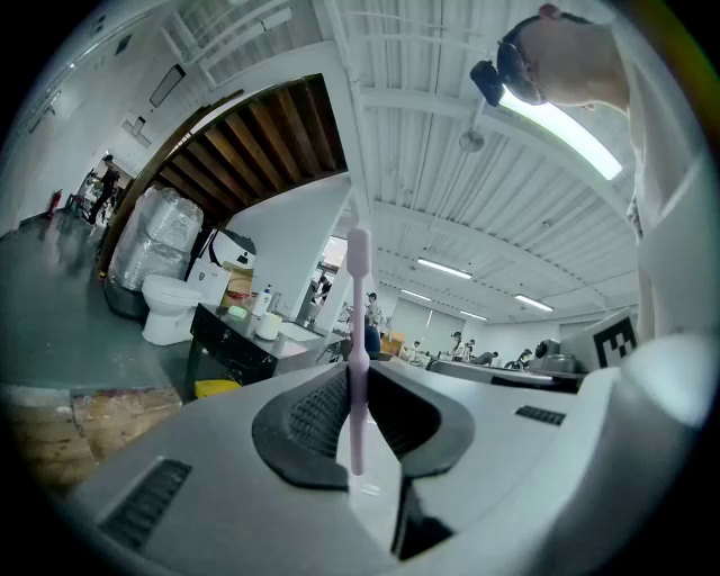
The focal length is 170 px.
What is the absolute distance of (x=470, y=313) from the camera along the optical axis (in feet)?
14.513

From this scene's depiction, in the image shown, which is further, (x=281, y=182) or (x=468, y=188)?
(x=281, y=182)

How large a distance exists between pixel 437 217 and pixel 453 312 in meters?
3.448

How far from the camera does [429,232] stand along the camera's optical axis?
9.577 feet

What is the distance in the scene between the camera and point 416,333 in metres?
4.741

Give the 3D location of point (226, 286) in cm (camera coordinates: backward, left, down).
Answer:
(-131.6, 120.4, 0.7)

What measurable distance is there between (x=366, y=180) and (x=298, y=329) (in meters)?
1.921

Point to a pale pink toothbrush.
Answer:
(357, 336)

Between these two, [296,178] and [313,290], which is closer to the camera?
[296,178]

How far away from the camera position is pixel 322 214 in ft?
6.660

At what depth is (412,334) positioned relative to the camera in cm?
474.4

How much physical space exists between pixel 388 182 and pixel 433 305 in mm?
3745

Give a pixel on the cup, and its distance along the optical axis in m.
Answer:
[268, 327], 0.611 m

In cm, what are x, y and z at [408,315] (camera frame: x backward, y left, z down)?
(-490.0, -148.5, 89.6)

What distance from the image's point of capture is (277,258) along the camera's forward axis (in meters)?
1.917

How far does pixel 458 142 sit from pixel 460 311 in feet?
14.420

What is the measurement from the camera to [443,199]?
2066 millimetres

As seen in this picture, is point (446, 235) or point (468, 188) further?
point (446, 235)

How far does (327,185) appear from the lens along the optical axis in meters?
2.140
